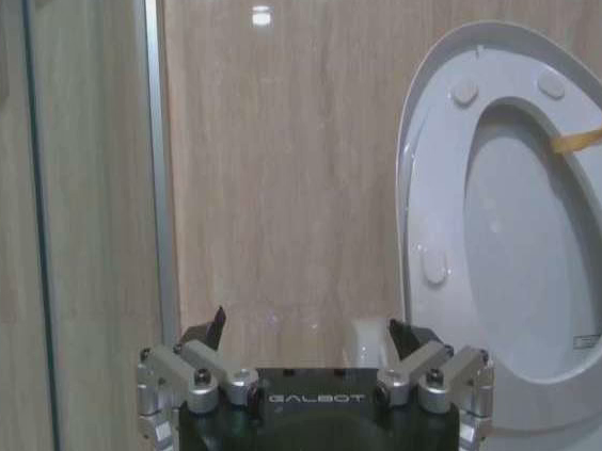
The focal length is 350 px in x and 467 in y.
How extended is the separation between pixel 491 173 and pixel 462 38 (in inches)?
6.61

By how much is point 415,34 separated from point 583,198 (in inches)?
16.75

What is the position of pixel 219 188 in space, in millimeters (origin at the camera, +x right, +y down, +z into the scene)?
(-179, -61, 737)

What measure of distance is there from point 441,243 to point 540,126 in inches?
8.98

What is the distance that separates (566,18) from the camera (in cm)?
78.0

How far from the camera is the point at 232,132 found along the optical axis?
0.744 m

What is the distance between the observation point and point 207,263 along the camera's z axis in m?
0.729

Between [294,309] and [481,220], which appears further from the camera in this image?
[294,309]

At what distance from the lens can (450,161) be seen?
1.608 feet

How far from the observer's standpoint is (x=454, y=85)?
0.516 meters

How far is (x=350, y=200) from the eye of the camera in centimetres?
75.6

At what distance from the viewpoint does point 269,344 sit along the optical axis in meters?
0.733

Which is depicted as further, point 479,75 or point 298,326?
point 298,326

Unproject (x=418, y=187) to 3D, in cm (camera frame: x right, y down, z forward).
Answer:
(16.3, -4.0, 48.2)

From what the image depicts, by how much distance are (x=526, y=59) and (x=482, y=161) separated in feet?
0.427

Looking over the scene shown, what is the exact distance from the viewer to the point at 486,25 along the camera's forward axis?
0.551 metres

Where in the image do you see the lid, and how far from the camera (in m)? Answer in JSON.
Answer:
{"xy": [532, 237], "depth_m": 0.532}
